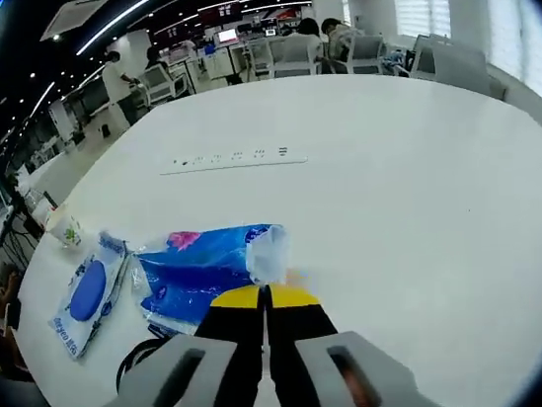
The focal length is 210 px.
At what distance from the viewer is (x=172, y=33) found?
2198mm

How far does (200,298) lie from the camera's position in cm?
13.3

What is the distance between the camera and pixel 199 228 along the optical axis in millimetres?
268

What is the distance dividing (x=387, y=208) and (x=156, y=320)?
0.275m

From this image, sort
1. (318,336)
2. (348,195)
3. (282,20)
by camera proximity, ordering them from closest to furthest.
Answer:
(318,336) → (348,195) → (282,20)

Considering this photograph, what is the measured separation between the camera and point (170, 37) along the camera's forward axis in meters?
2.254

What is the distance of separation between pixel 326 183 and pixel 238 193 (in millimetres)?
128

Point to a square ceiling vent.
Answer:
(73, 17)

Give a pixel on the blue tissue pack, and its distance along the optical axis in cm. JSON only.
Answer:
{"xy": [204, 271], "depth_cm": 13.0}

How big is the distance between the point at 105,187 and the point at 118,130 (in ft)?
14.105

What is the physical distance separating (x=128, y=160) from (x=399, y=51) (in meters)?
2.761

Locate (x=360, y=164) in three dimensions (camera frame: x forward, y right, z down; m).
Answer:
(0.301, 0.141, -0.060)

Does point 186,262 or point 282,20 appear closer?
point 186,262

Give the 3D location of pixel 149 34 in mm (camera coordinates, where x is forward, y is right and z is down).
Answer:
(3357, -3132, -4401)

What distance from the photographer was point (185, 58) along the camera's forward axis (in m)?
2.601

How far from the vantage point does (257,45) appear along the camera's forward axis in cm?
220.8

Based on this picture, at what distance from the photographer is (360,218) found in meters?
0.233

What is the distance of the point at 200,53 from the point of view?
3699mm

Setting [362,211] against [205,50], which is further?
[205,50]
